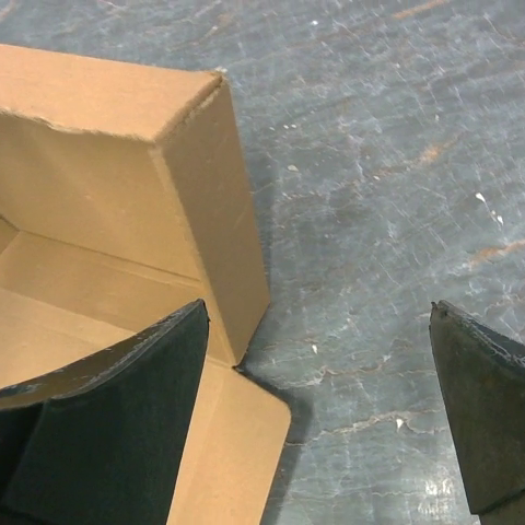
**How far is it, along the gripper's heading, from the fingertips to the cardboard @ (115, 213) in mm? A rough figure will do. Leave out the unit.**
138

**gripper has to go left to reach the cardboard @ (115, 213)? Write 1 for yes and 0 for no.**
1

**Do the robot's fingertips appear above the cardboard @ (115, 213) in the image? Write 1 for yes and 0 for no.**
0

